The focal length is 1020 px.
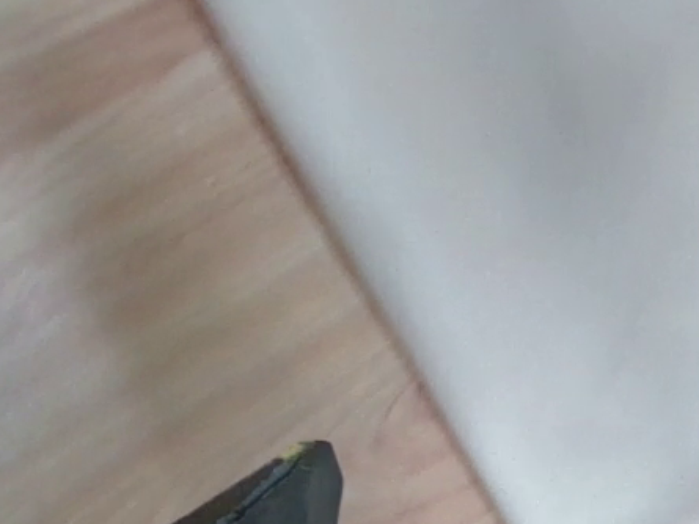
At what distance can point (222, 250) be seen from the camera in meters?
0.22

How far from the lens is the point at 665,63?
230 millimetres

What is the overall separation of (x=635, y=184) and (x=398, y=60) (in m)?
0.06

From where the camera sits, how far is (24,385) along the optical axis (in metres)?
0.22

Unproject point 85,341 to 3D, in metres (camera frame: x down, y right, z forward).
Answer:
(0.016, -0.051, 0.217)

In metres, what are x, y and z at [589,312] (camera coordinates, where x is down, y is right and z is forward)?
(0.012, 0.057, 0.235)

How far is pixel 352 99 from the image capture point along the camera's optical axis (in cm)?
22.0

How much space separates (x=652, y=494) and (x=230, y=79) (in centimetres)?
13.9

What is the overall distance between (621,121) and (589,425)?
0.07m

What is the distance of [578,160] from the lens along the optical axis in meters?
0.23

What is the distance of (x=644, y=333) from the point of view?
23.8 cm

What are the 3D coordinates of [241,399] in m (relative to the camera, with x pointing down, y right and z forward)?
(0.030, -0.022, 0.224)

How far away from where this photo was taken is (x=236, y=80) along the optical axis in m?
0.22

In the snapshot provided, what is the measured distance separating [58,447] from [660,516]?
141 mm

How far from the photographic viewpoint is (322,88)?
21.8 centimetres

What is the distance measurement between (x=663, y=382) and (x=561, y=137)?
0.07m

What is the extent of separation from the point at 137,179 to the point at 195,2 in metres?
0.04

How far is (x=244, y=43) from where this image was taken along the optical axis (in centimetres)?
21.5
